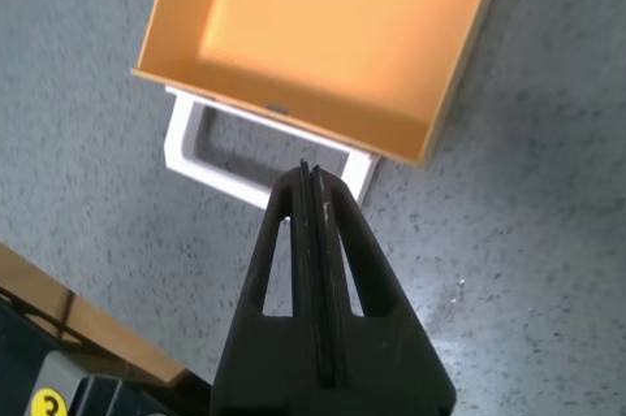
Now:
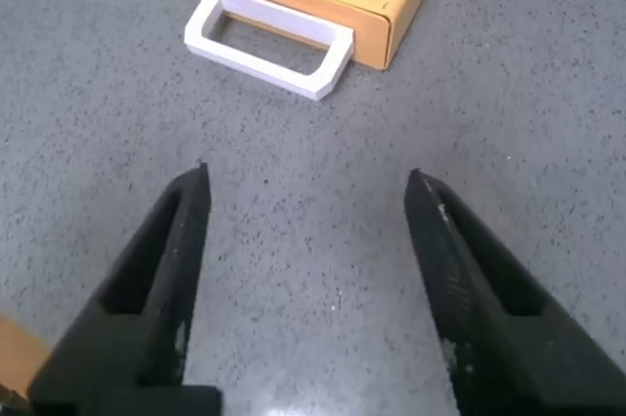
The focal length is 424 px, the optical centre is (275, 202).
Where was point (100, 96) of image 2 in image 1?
hidden
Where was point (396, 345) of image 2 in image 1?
[543, 347]
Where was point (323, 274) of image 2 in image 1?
[437, 259]
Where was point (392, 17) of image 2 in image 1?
out of view
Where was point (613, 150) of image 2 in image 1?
out of view
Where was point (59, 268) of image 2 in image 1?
[137, 261]
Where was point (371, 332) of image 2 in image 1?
[507, 330]
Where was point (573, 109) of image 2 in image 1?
out of view
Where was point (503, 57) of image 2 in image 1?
out of view
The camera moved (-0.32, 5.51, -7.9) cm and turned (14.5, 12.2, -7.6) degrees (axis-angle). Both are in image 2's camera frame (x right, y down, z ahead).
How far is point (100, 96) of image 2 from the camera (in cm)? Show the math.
Match in image 1: hidden, so can't triangulate
Depth ≈ 43.1 cm
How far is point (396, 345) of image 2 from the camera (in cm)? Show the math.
Match in image 1: (543, 347)
Lens distortion: small
Without the rotation = (543, 347) rotated by (-14.5, -12.2, 7.6) degrees = (428, 489)
Disparity in y = 489 - 345 = 144 px
Pixels from centre = 489 - 202 = 287 px
Depth = (focal length · move down - pixels from centre · move ahead) / disparity = (424 · 5.51 - 287 · (-7.9)) / 144 = (2336.24 - (-2267.3)) / 144 = 4603.54 / 144 = 32.0 cm
